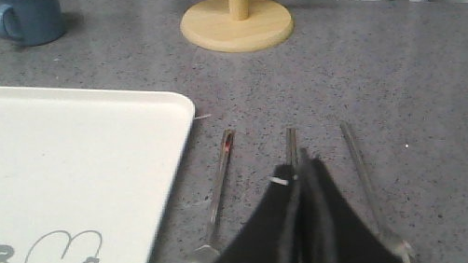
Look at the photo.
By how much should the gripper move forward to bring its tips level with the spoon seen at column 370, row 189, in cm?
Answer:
21.9
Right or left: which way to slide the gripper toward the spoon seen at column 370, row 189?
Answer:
right
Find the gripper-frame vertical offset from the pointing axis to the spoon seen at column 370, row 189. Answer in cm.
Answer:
down by 14.9
